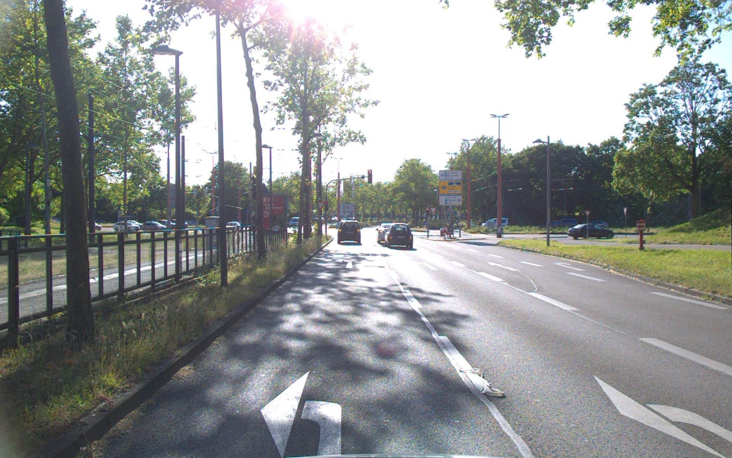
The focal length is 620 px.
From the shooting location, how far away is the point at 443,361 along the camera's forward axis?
705cm

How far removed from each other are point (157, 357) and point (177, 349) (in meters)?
0.63

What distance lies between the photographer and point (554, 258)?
28288 mm

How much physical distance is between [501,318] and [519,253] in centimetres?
2241

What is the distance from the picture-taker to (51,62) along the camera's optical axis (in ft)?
19.6

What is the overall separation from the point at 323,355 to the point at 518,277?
12248 millimetres

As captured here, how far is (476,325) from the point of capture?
31.7 feet

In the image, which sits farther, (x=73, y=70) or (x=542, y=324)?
(x=542, y=324)

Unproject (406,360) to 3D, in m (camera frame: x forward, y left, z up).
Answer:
(7.01, -0.40, -1.47)

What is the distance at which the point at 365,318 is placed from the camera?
33.2ft

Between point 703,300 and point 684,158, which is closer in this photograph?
point 703,300

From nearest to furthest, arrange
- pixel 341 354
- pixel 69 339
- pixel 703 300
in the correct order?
1. pixel 69 339
2. pixel 341 354
3. pixel 703 300

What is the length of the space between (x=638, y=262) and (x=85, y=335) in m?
18.8

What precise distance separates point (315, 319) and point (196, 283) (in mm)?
3609

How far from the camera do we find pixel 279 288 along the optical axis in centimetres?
1398

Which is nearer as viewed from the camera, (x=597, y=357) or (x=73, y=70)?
(x=73, y=70)

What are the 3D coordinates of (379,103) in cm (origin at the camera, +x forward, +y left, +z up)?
(3038, -39, 573)

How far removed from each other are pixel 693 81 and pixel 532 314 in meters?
42.1

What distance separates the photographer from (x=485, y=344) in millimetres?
8109

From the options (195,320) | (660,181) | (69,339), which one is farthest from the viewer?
(660,181)

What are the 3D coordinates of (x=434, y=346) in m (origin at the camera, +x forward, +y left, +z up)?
(7.86, -0.79, -1.47)

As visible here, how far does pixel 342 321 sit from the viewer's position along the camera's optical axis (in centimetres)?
981

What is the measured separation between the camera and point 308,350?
24.5 feet
